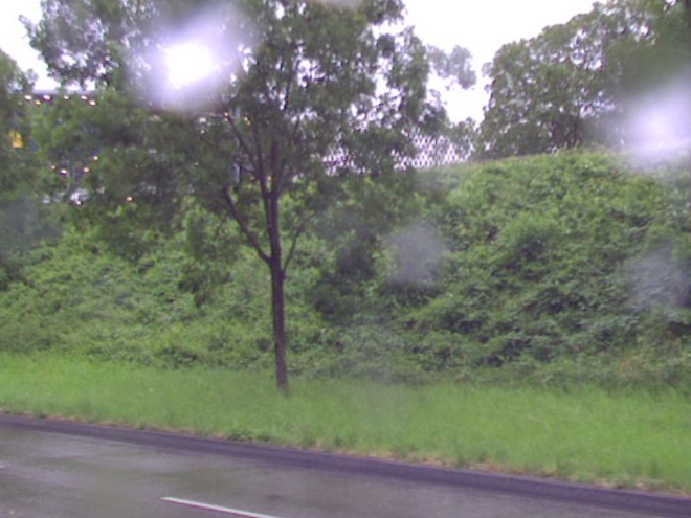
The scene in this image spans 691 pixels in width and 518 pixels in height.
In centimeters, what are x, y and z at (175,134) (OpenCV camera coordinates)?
(-301, -214, 1873)

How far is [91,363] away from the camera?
2621 cm

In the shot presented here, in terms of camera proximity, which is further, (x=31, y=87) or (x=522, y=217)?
(x=31, y=87)

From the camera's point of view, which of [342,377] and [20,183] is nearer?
[342,377]

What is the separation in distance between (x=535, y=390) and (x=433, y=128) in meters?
4.82

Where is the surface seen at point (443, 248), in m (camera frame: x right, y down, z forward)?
(1.65, -0.16, 17.47)

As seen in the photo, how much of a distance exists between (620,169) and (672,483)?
58.5 feet

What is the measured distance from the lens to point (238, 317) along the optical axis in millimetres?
28741

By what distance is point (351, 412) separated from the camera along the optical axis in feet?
52.2

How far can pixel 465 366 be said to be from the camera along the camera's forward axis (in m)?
20.5

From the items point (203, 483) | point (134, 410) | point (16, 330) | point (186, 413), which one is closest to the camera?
point (203, 483)

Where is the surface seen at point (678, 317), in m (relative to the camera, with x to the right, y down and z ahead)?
(6.06, 1.04, 18.71)

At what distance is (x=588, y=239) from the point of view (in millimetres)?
24198

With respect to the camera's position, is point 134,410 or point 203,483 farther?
point 134,410

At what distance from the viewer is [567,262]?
23134 mm

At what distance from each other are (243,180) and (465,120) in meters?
4.50

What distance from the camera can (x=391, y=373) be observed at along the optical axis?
20938 mm

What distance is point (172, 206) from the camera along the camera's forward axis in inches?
663

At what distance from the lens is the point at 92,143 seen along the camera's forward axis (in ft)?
55.9

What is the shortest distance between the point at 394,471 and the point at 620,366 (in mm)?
7120

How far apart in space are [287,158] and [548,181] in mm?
10479

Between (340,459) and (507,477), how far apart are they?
2.30 m

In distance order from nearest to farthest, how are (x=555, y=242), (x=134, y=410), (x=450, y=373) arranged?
1. (x=134, y=410)
2. (x=450, y=373)
3. (x=555, y=242)
